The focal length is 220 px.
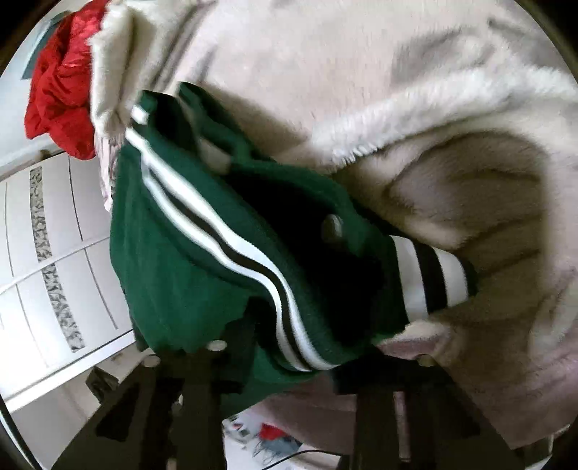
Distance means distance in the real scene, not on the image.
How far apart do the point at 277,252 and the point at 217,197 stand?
0.110ft

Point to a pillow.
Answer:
[61,86]

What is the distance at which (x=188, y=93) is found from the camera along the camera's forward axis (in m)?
0.12

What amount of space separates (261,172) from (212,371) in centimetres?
7.9

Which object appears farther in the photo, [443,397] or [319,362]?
[319,362]

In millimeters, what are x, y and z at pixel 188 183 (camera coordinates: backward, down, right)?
(-90, -28, -44)

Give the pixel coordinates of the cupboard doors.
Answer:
[47,231]

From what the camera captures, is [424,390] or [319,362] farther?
[319,362]

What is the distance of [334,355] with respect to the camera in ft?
0.23

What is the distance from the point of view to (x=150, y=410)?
4.4cm

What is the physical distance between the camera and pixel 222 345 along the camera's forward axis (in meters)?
0.08

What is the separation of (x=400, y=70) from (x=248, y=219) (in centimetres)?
9.2

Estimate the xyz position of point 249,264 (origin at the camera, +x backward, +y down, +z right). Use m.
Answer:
(-0.088, 0.008, -0.015)

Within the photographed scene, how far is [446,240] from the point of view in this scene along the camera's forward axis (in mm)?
81

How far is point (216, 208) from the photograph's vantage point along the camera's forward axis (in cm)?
8.6

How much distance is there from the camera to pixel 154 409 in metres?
0.05

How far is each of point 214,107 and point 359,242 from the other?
0.408 ft

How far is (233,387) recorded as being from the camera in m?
0.06
